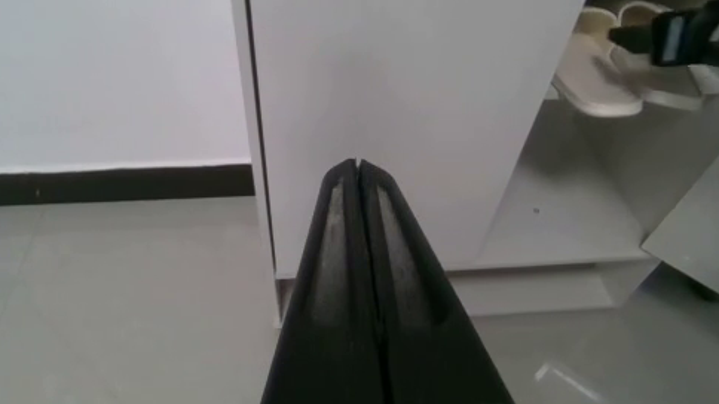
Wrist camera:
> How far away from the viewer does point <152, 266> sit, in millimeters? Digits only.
589
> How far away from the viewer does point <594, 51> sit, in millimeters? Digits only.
424
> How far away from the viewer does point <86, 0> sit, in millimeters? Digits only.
452
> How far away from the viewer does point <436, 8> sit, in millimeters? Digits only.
283
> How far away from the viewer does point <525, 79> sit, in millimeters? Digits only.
332
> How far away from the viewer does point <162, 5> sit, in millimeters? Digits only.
466
